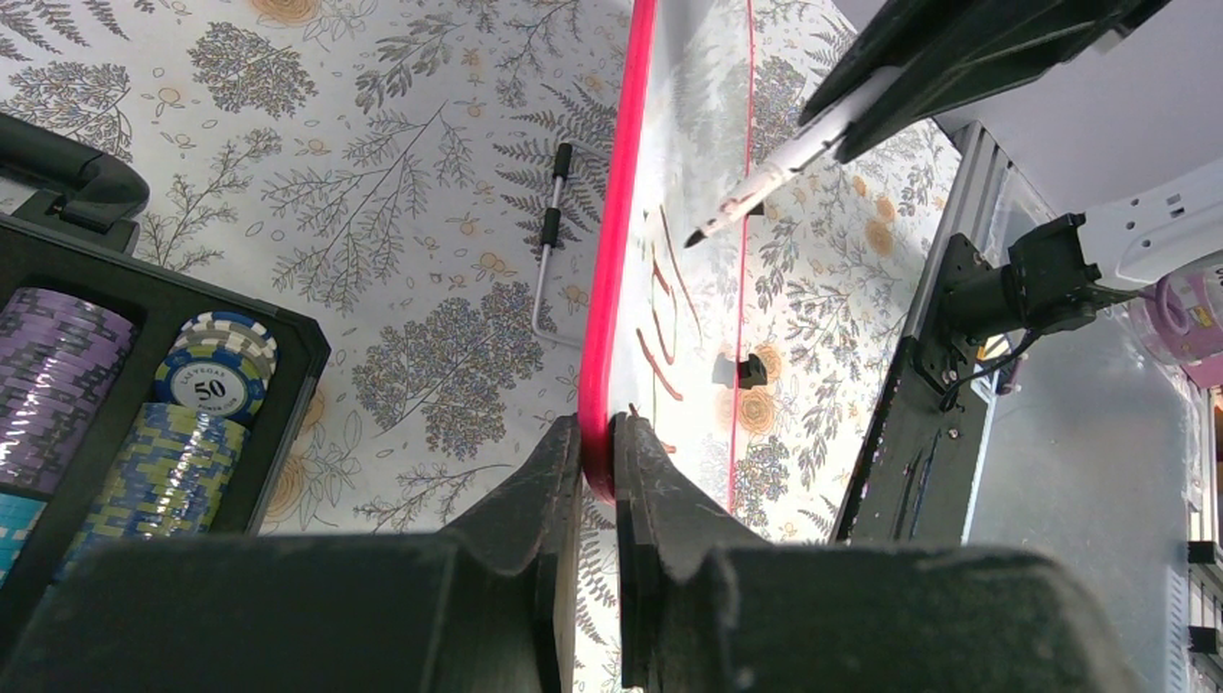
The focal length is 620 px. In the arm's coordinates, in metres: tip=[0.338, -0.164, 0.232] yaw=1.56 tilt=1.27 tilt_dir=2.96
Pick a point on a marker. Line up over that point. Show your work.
Marker: pixel (817, 137)
Going straight down, the gripper lands at: (417, 513)
Error right in the image ≈ 0.058 m
Error up in the image ≈ 0.091 m
Image right, in the arm's axes = (cos(yaw), sin(yaw)) = (cos(1.56), sin(1.56)) = (0.011, 1.000)
Image up, in the arm's axes = (-sin(yaw), cos(yaw)) = (-1.000, 0.011)
Move = error right · image right + error up · image up = 0.058 · (0.011, 1.000) + 0.091 · (-1.000, 0.011) = (-0.090, 0.059) m
Goal = tip + move = (0.338, -0.164) + (-0.090, 0.059) = (0.248, -0.105) m
Distance to move = √((-0.090)² + 0.059²) = 0.108 m
Already lined up (within 0.02 m)? 0.108 ≥ 0.02, so no
